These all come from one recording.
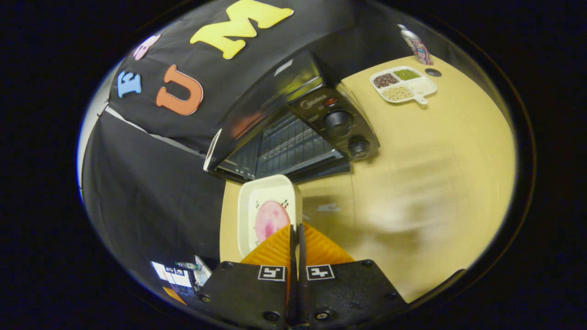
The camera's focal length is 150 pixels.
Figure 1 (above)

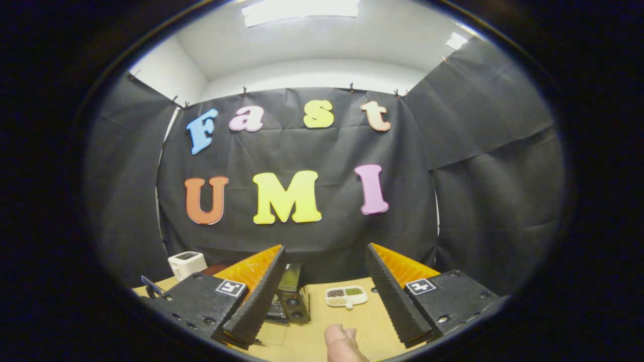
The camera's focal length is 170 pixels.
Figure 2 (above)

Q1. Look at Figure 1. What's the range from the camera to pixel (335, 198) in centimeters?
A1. Along the camera's viewing axis, pixel (335, 198) is 29.9 cm out.

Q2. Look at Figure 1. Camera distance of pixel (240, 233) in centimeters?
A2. Looking through the camera, pixel (240, 233) is about 19.9 cm away.

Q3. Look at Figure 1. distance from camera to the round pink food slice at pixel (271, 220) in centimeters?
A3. Seen from the camera, the round pink food slice at pixel (271, 220) lies at a depth of 18.0 cm.

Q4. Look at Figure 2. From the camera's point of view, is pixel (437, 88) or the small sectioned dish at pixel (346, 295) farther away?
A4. Depth comparison of the small sectioned dish at pixel (346, 295) and pixel (437, 88): the farther is pixel (437, 88).

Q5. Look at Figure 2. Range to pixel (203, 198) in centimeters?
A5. Pixel (203, 198) is at a depth of 73.2 cm.

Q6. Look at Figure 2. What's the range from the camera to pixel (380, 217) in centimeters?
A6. The range from the camera to pixel (380, 217) is 86.0 cm.

